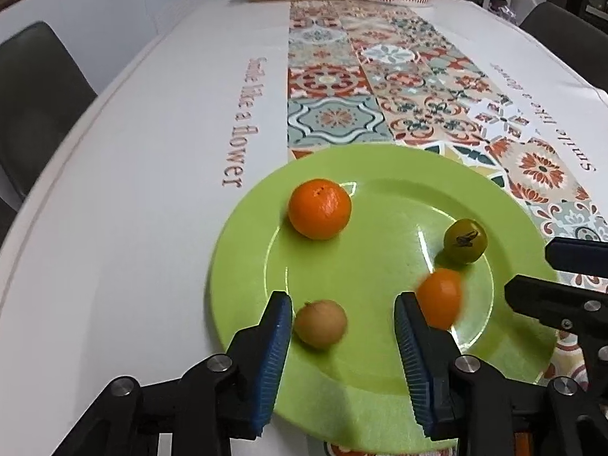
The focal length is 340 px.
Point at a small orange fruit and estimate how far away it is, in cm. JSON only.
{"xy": [320, 205], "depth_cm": 20.4}
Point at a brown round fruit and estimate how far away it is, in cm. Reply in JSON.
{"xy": [320, 323], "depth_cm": 16.0}
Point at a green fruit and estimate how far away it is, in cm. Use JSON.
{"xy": [466, 237], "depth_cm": 20.0}
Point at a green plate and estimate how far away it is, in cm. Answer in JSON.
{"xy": [345, 395], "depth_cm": 15.0}
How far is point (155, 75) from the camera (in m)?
0.423
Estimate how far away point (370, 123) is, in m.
0.333
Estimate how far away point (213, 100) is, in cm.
36.1
